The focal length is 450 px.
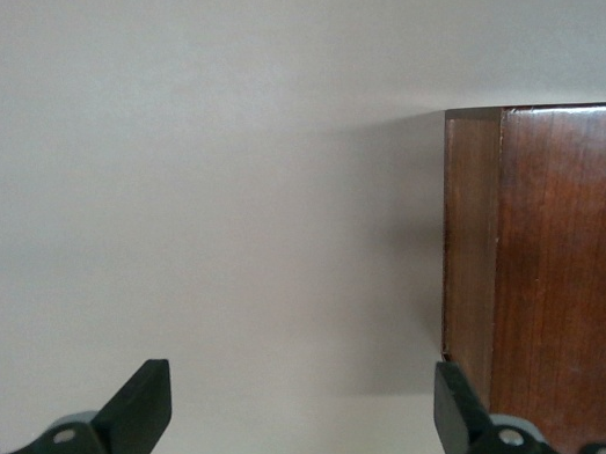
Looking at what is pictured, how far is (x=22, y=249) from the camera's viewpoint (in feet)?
2.169

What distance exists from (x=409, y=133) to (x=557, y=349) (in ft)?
1.007

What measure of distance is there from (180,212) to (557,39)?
53.8cm

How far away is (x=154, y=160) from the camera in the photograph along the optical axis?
2.015 ft

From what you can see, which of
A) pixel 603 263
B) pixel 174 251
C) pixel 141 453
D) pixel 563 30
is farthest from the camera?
pixel 174 251

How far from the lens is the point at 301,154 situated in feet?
1.949

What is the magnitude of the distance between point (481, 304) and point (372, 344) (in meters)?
0.244

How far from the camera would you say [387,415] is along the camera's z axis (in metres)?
0.672

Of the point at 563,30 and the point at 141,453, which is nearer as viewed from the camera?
the point at 141,453

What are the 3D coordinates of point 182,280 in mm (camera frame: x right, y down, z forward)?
(-170, 76, 651)

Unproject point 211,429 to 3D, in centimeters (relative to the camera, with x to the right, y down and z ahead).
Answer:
(-14.0, 31.1, 70.5)

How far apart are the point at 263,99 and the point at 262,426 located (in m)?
0.485

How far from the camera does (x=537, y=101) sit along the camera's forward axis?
549mm

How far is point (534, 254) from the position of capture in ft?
1.254

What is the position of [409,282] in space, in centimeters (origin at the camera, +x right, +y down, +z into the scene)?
(14.9, 7.7, 62.1)

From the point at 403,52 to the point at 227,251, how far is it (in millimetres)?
353

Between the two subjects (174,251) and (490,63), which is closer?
(490,63)

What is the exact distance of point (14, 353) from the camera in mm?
702

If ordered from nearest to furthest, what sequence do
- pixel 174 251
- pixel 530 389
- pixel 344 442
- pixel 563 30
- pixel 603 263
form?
pixel 603 263 → pixel 530 389 → pixel 563 30 → pixel 174 251 → pixel 344 442

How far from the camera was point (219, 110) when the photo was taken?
0.591 meters

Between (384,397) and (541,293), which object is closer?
(541,293)

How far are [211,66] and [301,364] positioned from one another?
0.433m

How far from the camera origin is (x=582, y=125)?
13.92 inches
